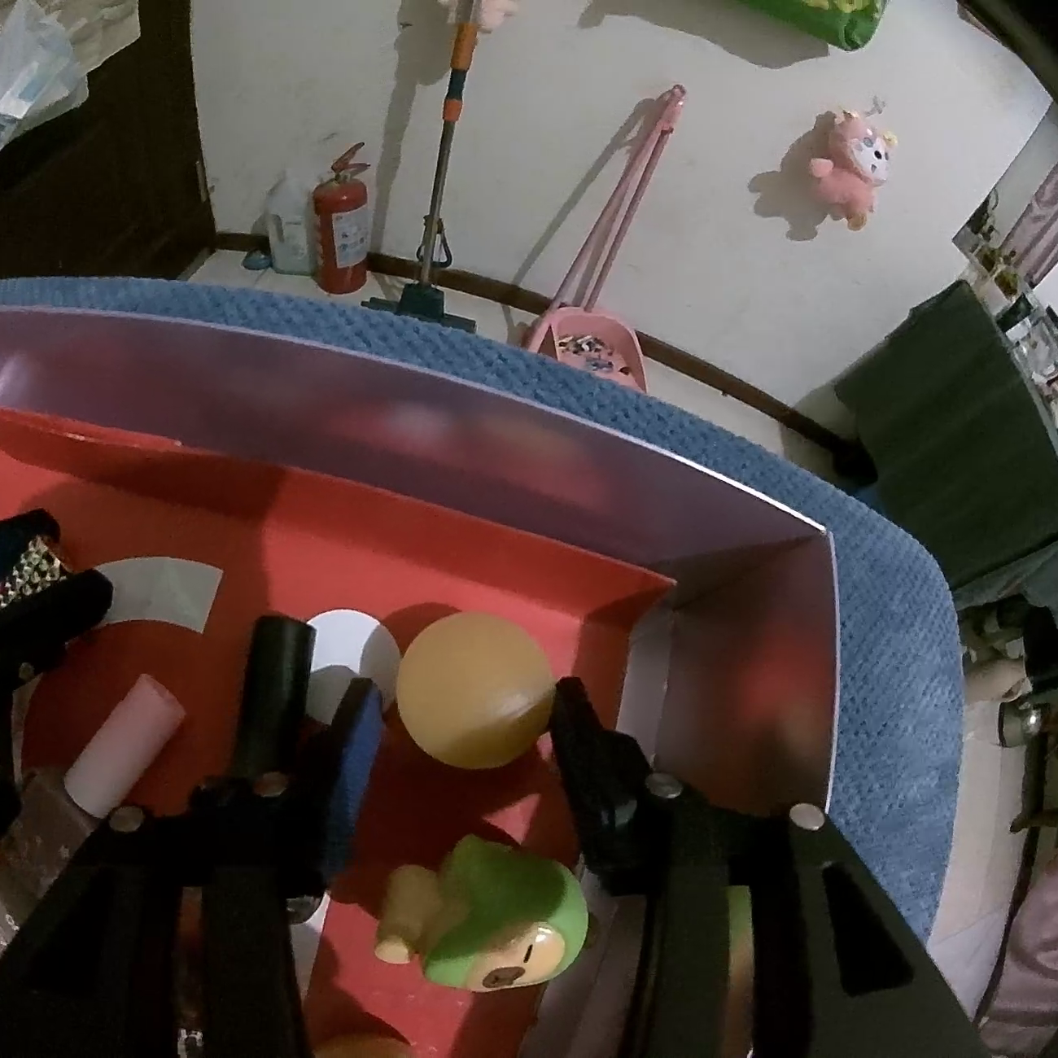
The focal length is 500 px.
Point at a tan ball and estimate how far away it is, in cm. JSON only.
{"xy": [475, 699], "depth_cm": 11.1}
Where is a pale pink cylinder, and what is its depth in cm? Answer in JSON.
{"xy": [124, 745], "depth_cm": 10.1}
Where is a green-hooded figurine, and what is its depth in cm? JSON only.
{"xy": [504, 920], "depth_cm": 8.1}
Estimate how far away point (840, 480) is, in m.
1.203
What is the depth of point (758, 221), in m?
0.734
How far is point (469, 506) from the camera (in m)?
0.120
